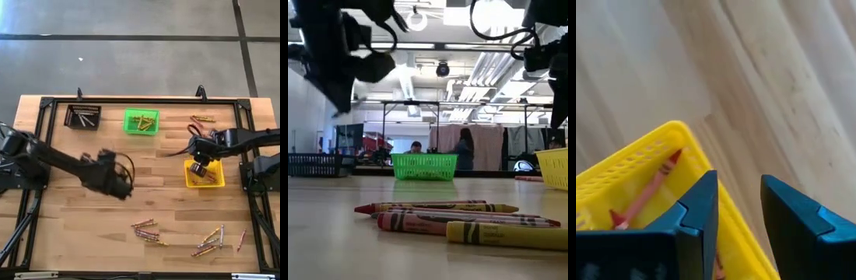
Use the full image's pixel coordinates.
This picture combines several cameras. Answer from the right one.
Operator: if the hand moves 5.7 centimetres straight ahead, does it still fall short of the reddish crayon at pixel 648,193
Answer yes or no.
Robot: Yes.
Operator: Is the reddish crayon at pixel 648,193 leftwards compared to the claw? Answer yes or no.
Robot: Yes.
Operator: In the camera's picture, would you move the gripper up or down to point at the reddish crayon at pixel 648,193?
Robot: Down.
